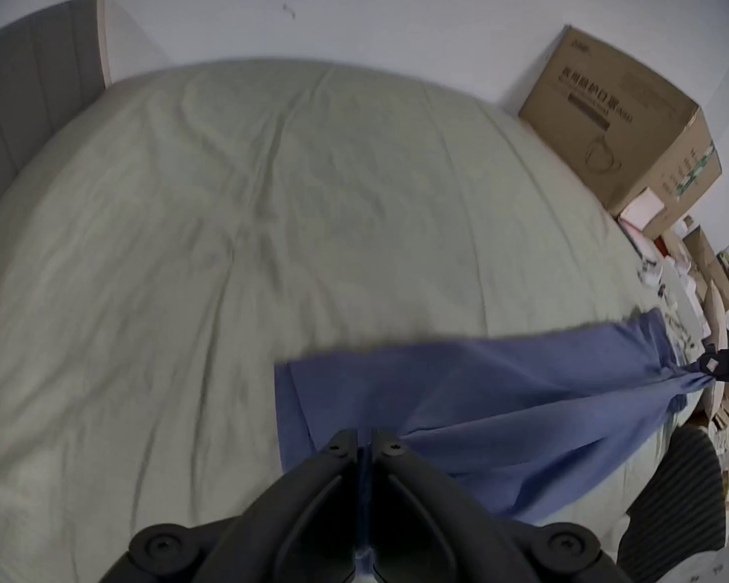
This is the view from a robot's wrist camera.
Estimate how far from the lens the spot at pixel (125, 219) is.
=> ~23.2 centimeters
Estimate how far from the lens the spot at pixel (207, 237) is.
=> ~24.2 centimeters
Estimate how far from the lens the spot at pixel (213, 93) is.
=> ~43.8 centimeters
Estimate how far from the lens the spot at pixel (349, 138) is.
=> ~39.8 centimeters
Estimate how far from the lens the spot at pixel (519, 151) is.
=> ~60.1 centimeters
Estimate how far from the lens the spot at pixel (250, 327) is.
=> ~20.5 centimeters
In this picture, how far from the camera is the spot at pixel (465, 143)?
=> ~50.6 centimeters
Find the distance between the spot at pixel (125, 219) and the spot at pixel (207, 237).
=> ~11.3 centimeters
